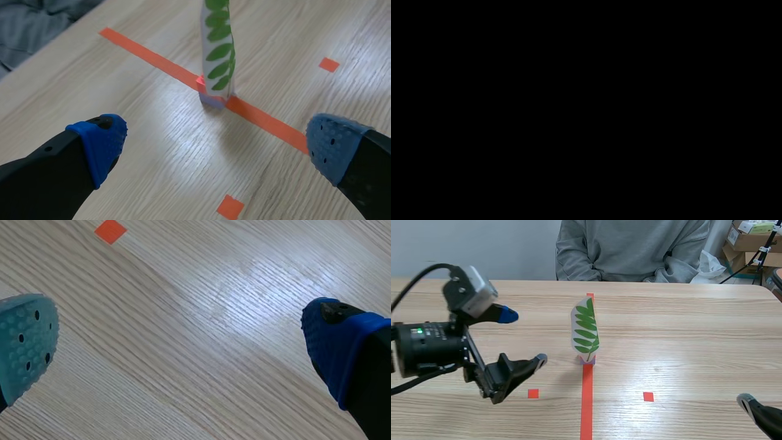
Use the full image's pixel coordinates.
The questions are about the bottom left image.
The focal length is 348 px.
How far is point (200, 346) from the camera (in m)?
0.291
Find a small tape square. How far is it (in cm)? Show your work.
Location: (109, 228)
Opposite edges: (102, 222), (118, 239)
Size in pixels = √((118 - 102)² + (239 - 222)²) = 23 px
Physical size ≈ 2.0 cm
Depth = focal length × physical size / size in pixels = 348 × 2.0 / 23 = 30.3 cm
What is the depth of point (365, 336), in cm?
9.0
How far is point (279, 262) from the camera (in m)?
0.331
